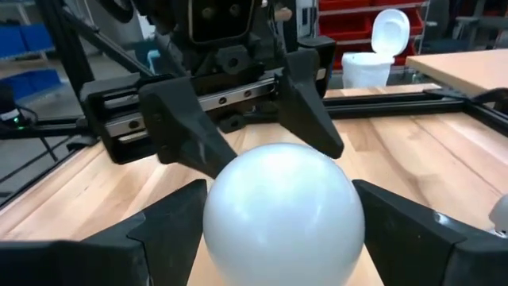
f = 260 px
The straight-line distance between the gripper tips and the bulb at pixel [284, 229] is 3.0 cm.
